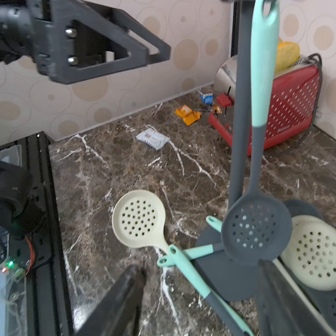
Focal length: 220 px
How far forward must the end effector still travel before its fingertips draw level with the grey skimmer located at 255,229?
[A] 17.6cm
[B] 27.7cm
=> [A]
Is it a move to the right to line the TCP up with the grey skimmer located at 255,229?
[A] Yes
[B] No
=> [A]
